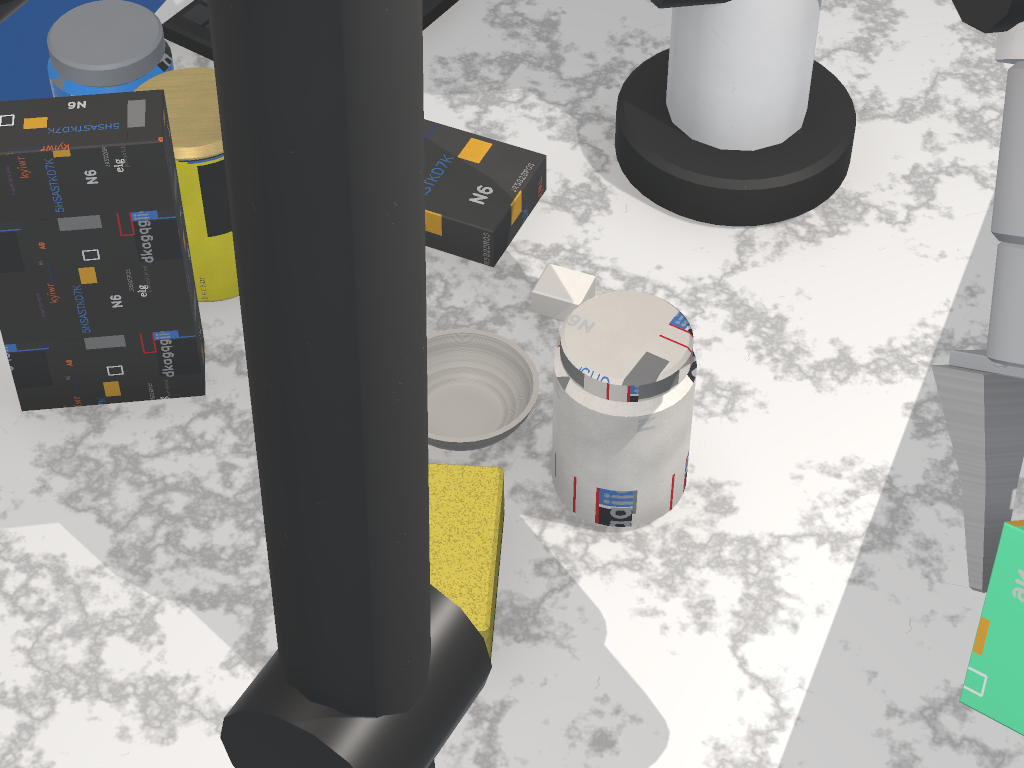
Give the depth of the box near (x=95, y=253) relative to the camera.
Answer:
The estimated depth of the box near (x=95, y=253) from the camera is 979 millimetres.
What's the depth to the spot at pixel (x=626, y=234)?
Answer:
The depth of the spot at pixel (x=626, y=234) is 1146 millimetres.
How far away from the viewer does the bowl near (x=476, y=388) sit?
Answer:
The distance from the camera to the bowl near (x=476, y=388) is 1058 millimetres.
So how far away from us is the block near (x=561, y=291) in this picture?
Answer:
The block near (x=561, y=291) has a depth from the camera of 1090 millimetres.
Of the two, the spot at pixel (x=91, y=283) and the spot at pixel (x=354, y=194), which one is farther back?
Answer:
Of the spot at pixel (x=91, y=283) and the spot at pixel (x=354, y=194), the one farther from the camera is the spot at pixel (x=91, y=283).
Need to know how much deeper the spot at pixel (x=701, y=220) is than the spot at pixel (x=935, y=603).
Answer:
The distance from the camera to the spot at pixel (x=701, y=220) minus the distance to the spot at pixel (x=935, y=603) comes out to 180 millimetres.
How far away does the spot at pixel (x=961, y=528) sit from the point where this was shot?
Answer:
Relative to the camera, the spot at pixel (x=961, y=528) sits at a depth of 998 millimetres.
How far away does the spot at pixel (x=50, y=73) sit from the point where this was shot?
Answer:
The spot at pixel (x=50, y=73) appears at a camera distance of 1114 millimetres.
